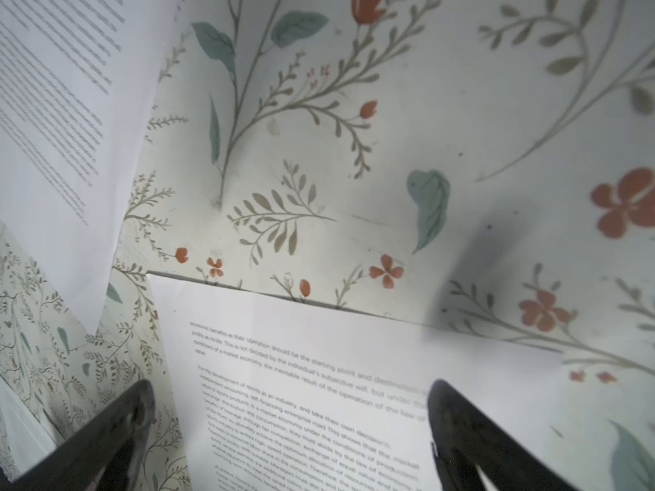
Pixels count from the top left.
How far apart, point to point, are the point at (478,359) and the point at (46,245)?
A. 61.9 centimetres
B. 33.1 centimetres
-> B
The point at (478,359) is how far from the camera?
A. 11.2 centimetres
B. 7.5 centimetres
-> A
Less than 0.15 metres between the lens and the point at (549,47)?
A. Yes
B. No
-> A
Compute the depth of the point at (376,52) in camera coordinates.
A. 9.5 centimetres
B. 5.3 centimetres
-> A
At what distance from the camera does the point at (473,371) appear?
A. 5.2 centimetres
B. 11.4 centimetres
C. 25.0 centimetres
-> B
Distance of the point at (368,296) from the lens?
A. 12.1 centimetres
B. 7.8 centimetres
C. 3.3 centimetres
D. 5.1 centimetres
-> A
